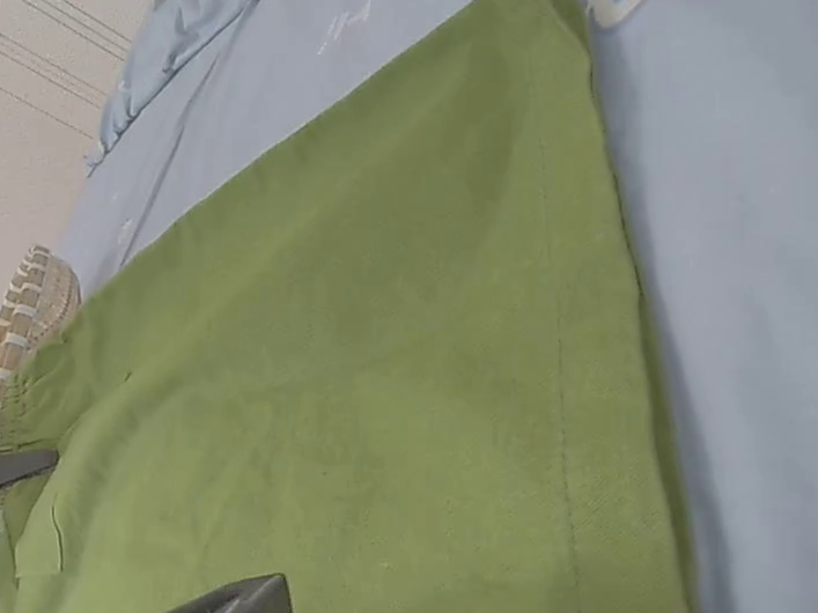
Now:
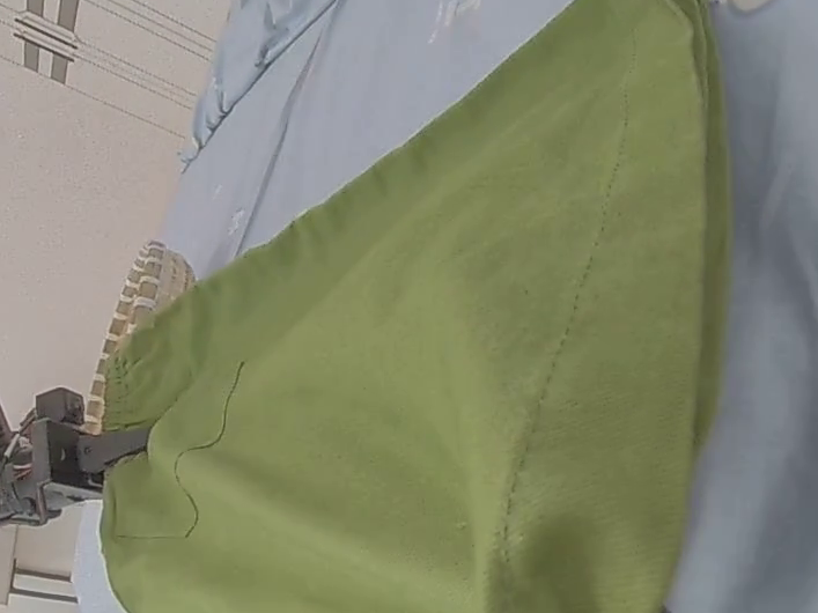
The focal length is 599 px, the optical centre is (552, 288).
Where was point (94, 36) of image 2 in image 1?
[12, 28]
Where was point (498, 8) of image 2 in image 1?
[383, 22]
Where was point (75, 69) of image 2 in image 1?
out of view
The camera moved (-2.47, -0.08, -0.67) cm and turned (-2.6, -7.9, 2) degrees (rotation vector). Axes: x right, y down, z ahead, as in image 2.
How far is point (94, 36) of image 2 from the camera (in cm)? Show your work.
Same point in image 1: (12, 28)
Lens distortion: too large to triangulate
Estimated depth ≈ 160.9 cm
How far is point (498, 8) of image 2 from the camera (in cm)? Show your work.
Same point in image 1: (383, 22)
Lens distortion: too large to triangulate
Estimated depth ≈ 31.4 cm
